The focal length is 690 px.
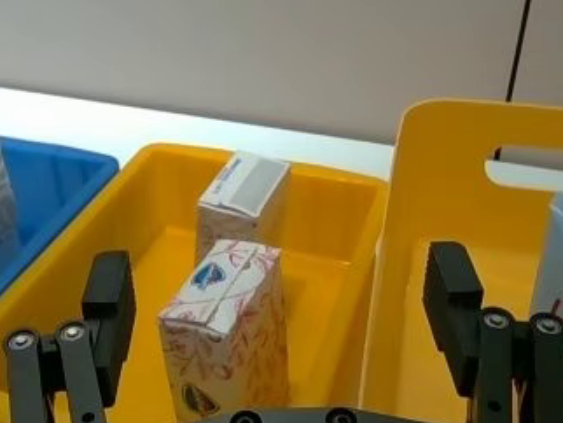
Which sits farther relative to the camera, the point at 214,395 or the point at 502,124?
the point at 502,124

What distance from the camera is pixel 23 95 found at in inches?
26.94

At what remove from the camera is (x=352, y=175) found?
0.451m

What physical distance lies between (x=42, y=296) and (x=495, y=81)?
37.2 centimetres

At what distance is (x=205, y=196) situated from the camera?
0.344 m

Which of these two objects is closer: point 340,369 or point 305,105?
point 340,369

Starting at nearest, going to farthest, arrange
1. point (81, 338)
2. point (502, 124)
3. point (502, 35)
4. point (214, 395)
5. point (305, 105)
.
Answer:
point (81, 338) → point (214, 395) → point (502, 124) → point (502, 35) → point (305, 105)

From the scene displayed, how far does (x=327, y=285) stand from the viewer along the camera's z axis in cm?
46.2

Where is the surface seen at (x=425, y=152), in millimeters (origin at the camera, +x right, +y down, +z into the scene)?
(90, -37, 433)

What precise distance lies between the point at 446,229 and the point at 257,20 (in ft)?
0.775

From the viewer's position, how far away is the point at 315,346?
0.415 m

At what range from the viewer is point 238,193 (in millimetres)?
345

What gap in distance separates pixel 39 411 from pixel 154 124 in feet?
1.726

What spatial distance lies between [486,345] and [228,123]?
0.510 meters

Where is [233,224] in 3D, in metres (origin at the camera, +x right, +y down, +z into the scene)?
(-0.024, 0.006, 0.340)

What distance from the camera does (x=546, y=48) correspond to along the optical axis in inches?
19.94

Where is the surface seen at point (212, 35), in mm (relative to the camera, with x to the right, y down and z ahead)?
(-60, -154, 593)

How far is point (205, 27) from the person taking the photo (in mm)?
590

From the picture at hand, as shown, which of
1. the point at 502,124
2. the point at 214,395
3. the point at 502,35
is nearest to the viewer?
the point at 214,395

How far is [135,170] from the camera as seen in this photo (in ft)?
1.472

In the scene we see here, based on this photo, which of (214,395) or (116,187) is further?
(116,187)

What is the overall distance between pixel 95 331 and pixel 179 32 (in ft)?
1.591

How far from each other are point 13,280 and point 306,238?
0.200m
